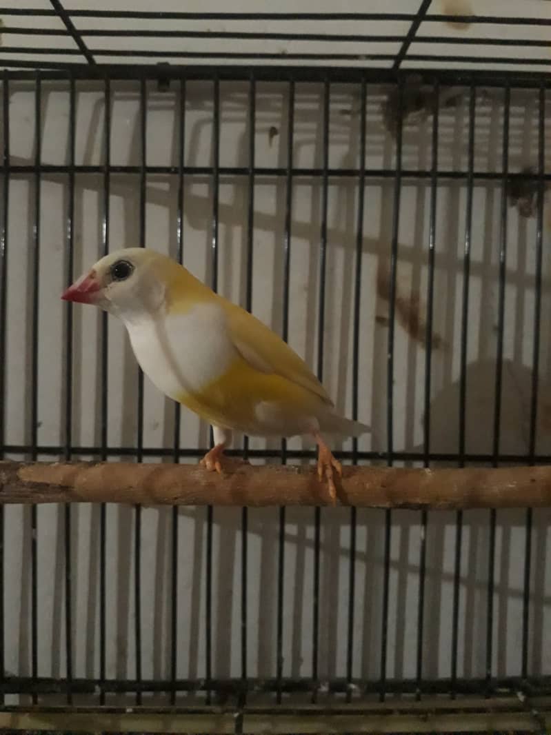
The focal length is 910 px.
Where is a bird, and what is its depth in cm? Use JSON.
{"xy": [213, 356], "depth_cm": 29.1}
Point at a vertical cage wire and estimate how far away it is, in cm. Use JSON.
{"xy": [248, 307], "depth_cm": 38.1}
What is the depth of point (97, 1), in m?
0.36
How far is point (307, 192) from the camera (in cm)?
39.3
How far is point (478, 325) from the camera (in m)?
0.40
